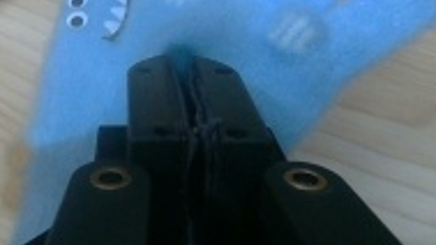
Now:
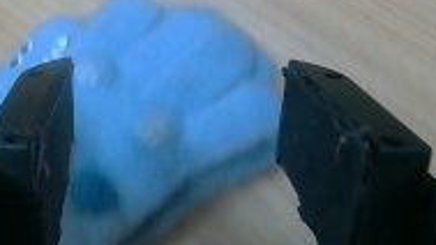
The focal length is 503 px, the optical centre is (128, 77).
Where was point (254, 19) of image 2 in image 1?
out of view
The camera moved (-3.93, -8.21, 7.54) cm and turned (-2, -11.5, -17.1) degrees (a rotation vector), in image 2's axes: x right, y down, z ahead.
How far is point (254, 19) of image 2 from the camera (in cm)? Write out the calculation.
Same point in image 1: out of view, so can't triangulate
Depth ≈ 18.6 cm
